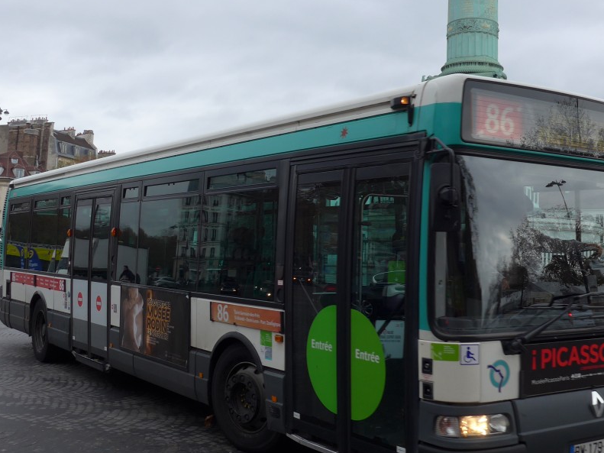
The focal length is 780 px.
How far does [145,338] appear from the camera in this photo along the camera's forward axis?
8.10 meters

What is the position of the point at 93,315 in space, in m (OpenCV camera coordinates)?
(-2.45, 1.05, 9.37)

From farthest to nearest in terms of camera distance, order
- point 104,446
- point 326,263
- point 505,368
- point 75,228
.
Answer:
point 75,228 > point 104,446 > point 326,263 > point 505,368

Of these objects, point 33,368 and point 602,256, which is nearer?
point 602,256

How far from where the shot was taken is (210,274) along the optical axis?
697 cm

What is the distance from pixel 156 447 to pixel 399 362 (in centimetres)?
286

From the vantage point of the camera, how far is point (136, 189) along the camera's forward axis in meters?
8.61

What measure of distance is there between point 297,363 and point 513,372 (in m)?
1.75

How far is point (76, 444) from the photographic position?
6.74 meters

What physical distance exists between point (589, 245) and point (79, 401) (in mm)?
5897

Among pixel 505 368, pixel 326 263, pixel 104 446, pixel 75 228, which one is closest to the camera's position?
pixel 505 368

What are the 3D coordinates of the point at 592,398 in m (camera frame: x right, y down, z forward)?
(1.78, 1.05, 4.70)

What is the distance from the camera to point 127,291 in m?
8.51

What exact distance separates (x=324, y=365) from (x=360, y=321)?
0.51 m

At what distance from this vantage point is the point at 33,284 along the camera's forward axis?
1155 cm

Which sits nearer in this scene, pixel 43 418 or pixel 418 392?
pixel 418 392

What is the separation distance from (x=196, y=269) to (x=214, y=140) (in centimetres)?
120

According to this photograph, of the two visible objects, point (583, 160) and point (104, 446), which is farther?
point (104, 446)

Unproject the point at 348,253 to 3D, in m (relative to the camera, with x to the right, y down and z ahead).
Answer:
(0.31, 0.18, 5.18)

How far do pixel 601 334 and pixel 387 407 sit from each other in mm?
1408

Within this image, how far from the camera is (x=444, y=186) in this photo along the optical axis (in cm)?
433

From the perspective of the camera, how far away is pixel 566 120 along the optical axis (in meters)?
5.01

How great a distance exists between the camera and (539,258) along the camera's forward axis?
182 inches
